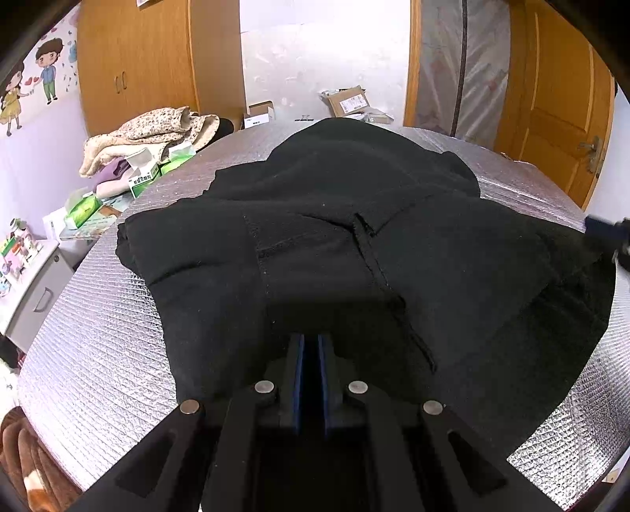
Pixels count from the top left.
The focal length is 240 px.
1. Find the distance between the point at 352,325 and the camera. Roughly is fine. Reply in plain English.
The point at 352,325 has a depth from the camera of 0.12m.
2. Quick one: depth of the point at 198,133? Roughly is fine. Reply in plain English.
The camera is separated from the point at 198,133 by 0.62m.
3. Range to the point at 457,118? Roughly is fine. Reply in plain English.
From the viewpoint of this photo, the point at 457,118 is 1.21m away.
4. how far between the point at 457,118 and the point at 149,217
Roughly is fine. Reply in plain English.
The direct distance between the point at 457,118 and the point at 149,217 works out to 1.91m.
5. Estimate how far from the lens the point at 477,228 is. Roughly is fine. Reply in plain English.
The depth of the point at 477,228 is 0.14m.
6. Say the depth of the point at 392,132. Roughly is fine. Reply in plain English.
The point at 392,132 sits 0.22m from the camera.
